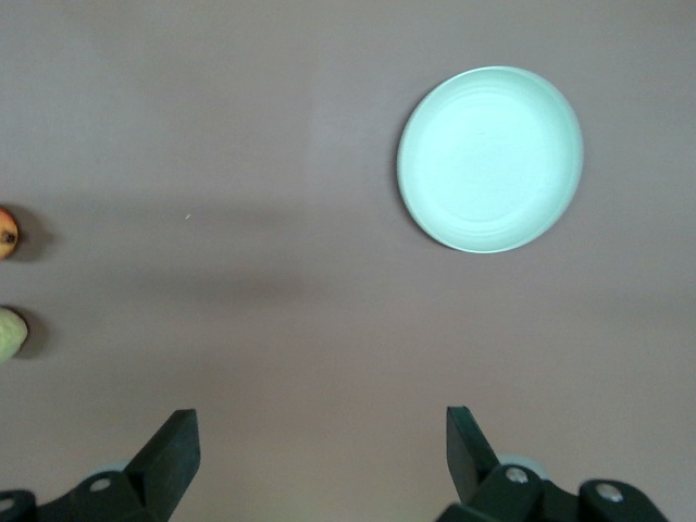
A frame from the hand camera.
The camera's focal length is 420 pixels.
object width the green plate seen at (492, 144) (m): 0.236
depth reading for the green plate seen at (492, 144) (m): 0.535
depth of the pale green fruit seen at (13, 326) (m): 0.545
